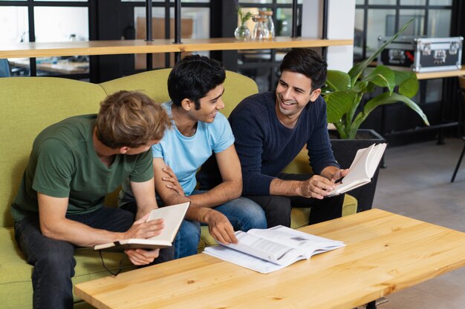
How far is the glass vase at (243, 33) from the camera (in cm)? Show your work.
Endpoints: (234, 33), (250, 33)
Actual size: about 9.3 cm
Size in pixels = 250 - 234 = 16 px
Focal length: about 680 px
Distance from the camera = focal length * actual size / size in pixels = 680 * 9.3 / 16 = 395.3 cm
